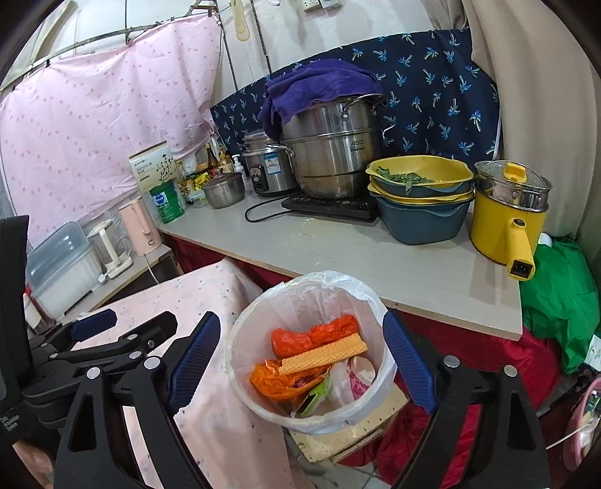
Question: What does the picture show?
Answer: A black two-jawed gripper with blue pads is in front of a lined trash bin, with pots, basins and other kitchen items on a counter behind it.

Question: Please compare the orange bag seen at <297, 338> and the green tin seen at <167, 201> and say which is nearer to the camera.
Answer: the orange bag

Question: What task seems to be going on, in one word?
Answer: Cleaning

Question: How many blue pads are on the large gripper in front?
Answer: There are two blue pads.

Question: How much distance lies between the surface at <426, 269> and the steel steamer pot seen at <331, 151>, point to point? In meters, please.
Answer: approx. 0.340m

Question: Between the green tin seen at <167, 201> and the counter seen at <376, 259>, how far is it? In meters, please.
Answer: approx. 0.948m

